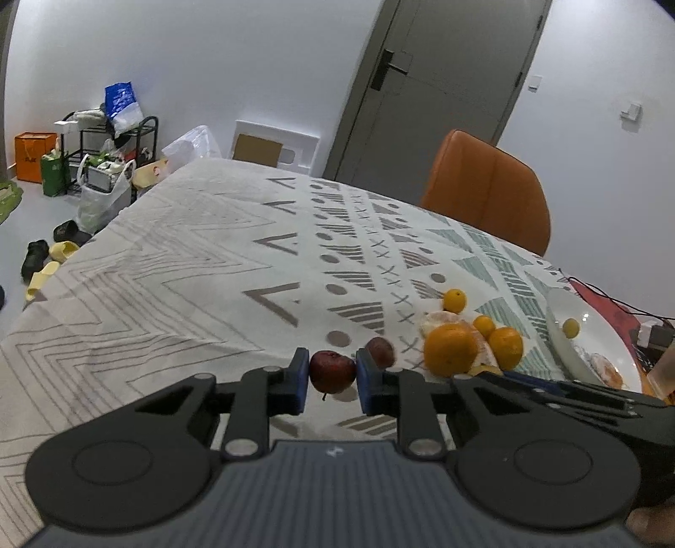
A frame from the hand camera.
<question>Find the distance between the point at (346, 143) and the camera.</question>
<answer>1.56 m</answer>
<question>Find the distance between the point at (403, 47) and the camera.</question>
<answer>1.24 m</answer>
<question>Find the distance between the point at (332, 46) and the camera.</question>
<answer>1.24 m</answer>
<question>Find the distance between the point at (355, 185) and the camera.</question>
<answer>1.71 m</answer>
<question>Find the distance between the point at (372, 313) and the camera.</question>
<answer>0.26 m</answer>
